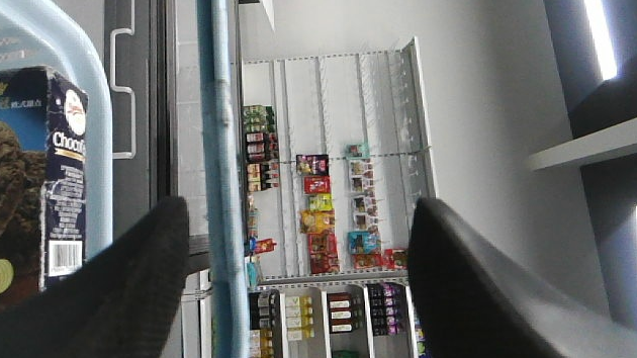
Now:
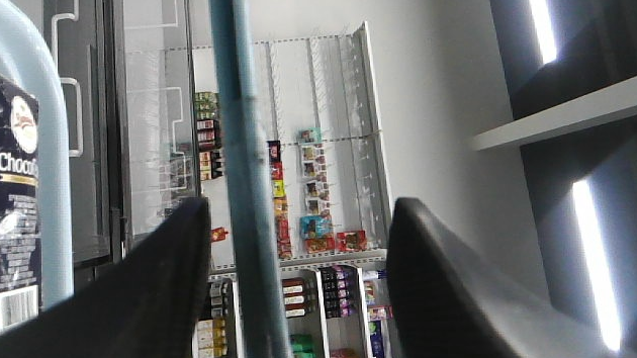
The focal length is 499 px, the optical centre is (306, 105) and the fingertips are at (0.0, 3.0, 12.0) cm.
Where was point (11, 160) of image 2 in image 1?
[64, 138]
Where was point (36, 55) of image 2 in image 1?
[87, 58]
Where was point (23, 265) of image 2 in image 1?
[71, 223]
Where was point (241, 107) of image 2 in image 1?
[214, 88]
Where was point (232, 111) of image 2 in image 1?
[208, 91]
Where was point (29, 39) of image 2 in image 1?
[82, 45]
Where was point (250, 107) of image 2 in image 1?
[220, 88]
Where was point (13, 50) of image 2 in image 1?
[69, 53]
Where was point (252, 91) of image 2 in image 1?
[222, 75]
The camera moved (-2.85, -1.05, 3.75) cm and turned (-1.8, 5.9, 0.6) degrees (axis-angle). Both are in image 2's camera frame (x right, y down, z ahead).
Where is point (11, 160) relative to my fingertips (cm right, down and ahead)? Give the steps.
In image 1: (64, 138)
Lens distortion: small
Without the rotation = (64, 138) rotated by (1.8, -5.9, -0.6) degrees = (-2, 127)
Parallax in y = 127 − 160 = -33 px
Pixels from centre = 127 − 105 = 22 px
Depth = (focal length × move down − pixels from centre × move ahead) / parallax = (499 × (-1.05) − 22 × 3.75) / (-33) = (-523.95 − 82.5) / (-33) = -606.45 / (-33) = 18.4 cm
Right of the camera = (x − centre x) × depth / focal length = (11 − 306) × 18.4 / 499 = -10.9 cm
Down from the camera = (y − centre y) × depth / focal length = (160 − 105) × 18.4 / 499 = 2.0 cm
From the fingertips = (right, down, depth) − fingertips = (-10.9, 2.0, 18.4) − (0.0, 3.0, 12.0) = (-10.9, -1.0, 6.4) cm
If I closed now, would that point be between the fingertips? no
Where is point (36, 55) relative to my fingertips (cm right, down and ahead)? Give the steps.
In image 1: (87, 58)
Lens distortion: small, but there's too little parallax to triangulate reliably
Depth ≈ 22.5 cm
Right of the camera = (x − centre x) × depth / focal length = (36 − 306) × 22.5 / 499 = -12.2 cm
Down from the camera = (y − centre y) × depth / focal length = (55 − 105) × 22.5 / 499 = -2.3 cm
From the fingertips = (right, down, depth) − fingertips = (-12.2, -2.3, 22.5) − (0.0, 3.0, 12.0) = (-12.2, -5.3, 10.5) cm
If I closed now, would that point be between the fingertips? no
